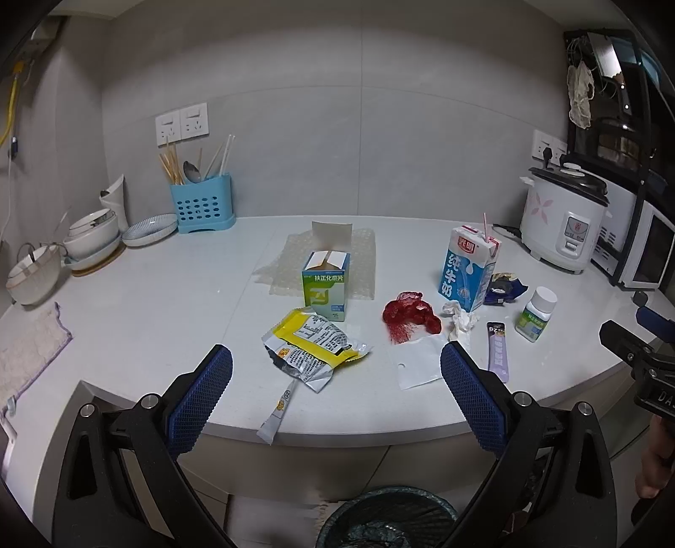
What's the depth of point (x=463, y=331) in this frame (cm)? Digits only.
29.3
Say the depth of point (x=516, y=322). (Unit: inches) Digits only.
12.4
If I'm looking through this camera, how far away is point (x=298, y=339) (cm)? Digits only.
27.0
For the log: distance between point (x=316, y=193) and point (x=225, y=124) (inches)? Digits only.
11.8
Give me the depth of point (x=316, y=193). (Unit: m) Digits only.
0.625
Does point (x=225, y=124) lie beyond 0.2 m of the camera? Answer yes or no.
Yes.
